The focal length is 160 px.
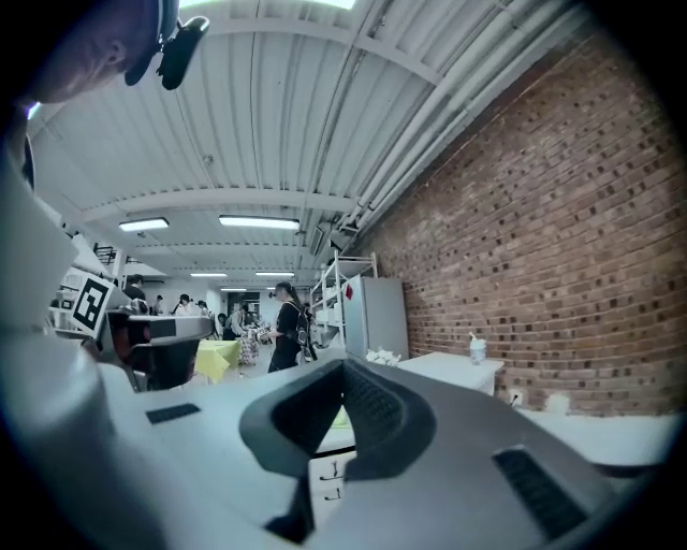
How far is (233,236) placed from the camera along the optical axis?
3.202m

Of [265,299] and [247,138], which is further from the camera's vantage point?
[265,299]

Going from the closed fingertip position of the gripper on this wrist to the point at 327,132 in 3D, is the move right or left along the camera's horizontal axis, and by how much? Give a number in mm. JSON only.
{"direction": "left", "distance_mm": 168}

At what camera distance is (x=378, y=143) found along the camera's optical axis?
4.960ft

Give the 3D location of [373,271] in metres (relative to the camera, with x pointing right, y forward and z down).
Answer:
(0.450, 2.548, -0.101)

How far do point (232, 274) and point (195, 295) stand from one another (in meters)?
1.444

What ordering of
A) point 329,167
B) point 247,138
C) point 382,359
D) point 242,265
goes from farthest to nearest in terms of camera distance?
1. point 242,265
2. point 329,167
3. point 247,138
4. point 382,359

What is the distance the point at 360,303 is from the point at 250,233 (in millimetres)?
2977

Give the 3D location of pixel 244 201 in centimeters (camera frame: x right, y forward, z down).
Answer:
(-141.3, 195.6, -107.4)

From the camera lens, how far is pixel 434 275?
144.2 cm

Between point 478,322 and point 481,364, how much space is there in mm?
368

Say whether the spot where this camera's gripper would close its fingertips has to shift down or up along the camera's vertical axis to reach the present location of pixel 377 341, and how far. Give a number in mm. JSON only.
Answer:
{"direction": "down", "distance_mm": 569}

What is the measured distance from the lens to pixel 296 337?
1.713 metres

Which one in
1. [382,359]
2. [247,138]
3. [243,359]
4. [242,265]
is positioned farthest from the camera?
[242,265]

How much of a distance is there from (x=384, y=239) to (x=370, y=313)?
118.0cm

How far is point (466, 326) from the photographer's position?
1096 mm

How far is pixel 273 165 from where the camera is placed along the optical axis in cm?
169.4

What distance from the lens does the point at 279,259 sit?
4439 mm

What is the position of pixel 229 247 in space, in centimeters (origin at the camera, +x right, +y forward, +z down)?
(-283.2, 347.1, -73.8)

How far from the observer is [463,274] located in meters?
1.149

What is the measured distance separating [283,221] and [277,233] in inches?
49.42

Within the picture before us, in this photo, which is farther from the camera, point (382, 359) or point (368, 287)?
point (368, 287)

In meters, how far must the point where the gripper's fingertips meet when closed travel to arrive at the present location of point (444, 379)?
0.916

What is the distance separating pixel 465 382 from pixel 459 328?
678 mm

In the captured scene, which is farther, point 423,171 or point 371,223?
point 371,223

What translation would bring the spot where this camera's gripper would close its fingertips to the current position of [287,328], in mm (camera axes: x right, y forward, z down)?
(-624, 1581, 502)

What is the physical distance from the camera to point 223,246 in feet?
11.235
